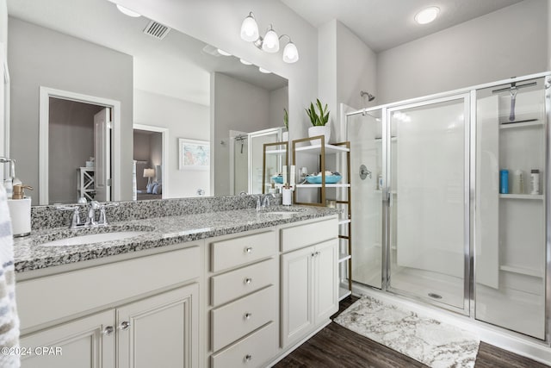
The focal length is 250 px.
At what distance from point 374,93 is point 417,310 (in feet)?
7.65

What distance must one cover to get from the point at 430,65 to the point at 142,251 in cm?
316

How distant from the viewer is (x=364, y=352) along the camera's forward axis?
158 centimetres

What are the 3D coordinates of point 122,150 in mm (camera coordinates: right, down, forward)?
(-809, -178, 1348)

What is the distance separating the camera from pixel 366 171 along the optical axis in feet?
8.10

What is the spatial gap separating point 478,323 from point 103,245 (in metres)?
2.33

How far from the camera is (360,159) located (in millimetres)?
2510

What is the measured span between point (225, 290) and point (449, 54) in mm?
3044

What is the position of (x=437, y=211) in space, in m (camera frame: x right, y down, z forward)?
(1.38, 0.23, 2.16)

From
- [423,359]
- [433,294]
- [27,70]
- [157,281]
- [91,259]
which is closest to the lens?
[91,259]

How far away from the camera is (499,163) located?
6.00 feet

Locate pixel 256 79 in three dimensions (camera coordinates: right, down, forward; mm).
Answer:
(-149, -837, 2045)

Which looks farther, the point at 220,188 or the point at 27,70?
the point at 220,188

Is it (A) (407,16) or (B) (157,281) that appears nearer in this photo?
(B) (157,281)

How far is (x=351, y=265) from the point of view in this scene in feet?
8.01

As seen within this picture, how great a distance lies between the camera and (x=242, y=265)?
1220 millimetres

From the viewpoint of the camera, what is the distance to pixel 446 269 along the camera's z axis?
2.11 m

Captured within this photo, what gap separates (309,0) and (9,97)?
7.04 ft

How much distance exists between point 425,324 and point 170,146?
218 centimetres

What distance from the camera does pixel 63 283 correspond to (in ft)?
2.38

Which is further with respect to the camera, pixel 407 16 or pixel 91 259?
pixel 407 16

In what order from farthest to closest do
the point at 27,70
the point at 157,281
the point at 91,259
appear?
1. the point at 27,70
2. the point at 157,281
3. the point at 91,259

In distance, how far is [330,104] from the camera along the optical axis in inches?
97.3
